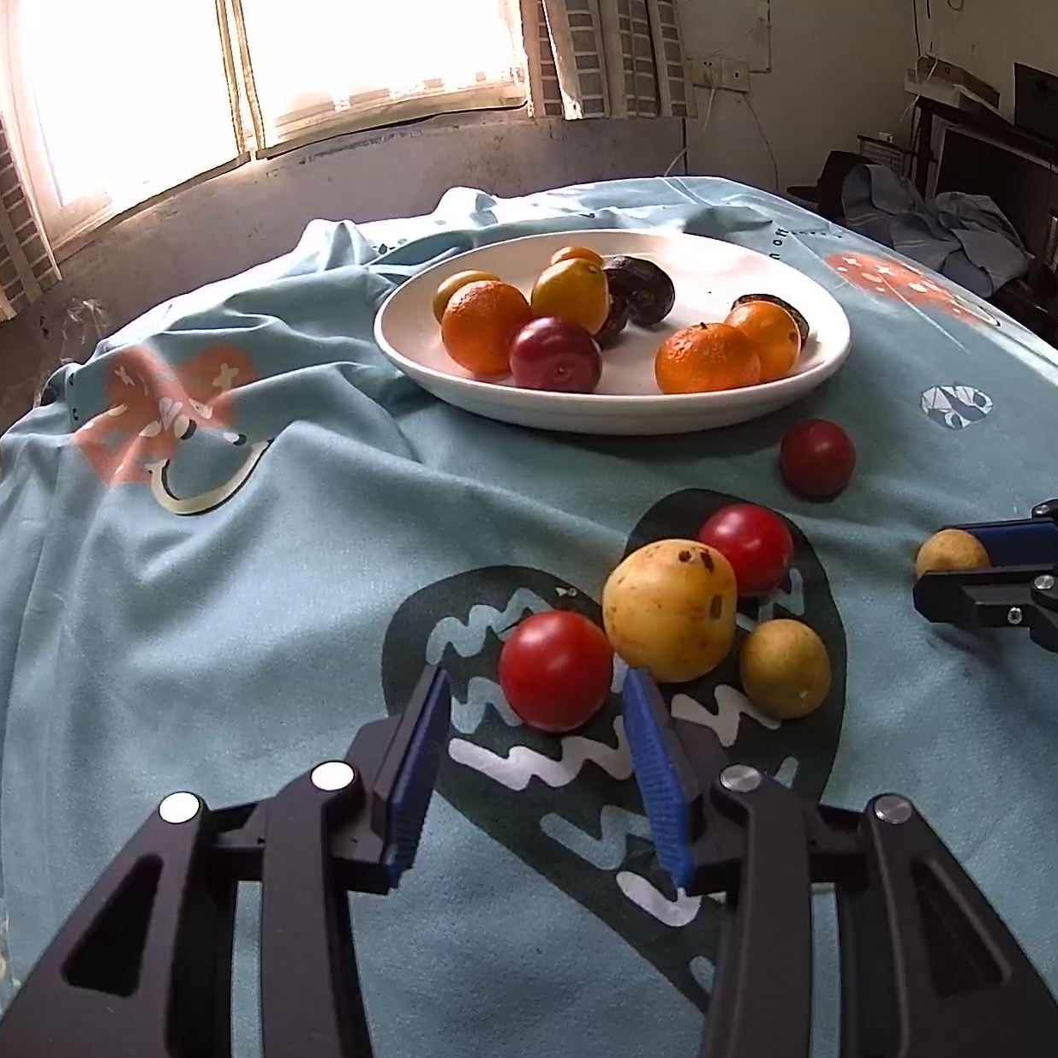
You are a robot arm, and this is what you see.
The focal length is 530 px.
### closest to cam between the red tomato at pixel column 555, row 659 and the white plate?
The red tomato

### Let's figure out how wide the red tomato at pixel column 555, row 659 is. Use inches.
~1 inch

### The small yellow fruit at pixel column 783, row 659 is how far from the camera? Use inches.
~5 inches

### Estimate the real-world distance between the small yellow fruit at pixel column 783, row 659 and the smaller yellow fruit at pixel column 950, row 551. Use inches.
~3 inches

